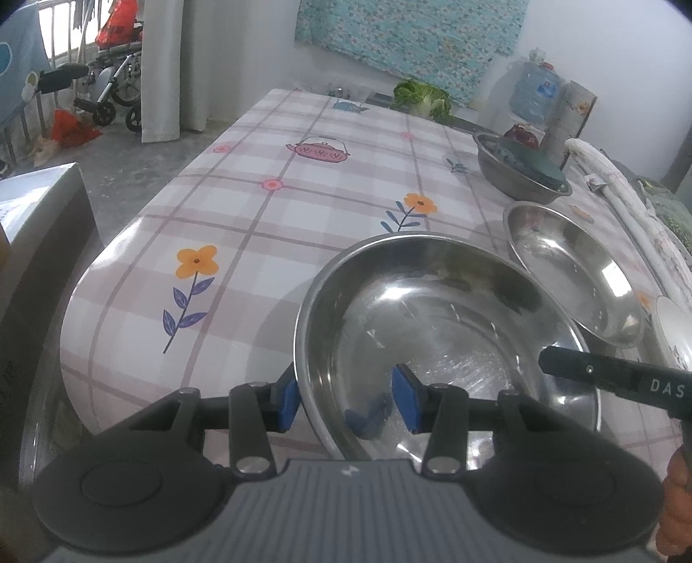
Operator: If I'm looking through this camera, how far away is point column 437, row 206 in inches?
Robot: As far as I can tell, point column 437, row 206 is 12.7 in from the camera.
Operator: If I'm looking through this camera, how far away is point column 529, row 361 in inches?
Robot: As far as I can tell, point column 529, row 361 is 7.4 in from the camera.
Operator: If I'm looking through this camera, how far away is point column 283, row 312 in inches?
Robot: As far as I can tell, point column 283, row 312 is 7.8 in from the camera.
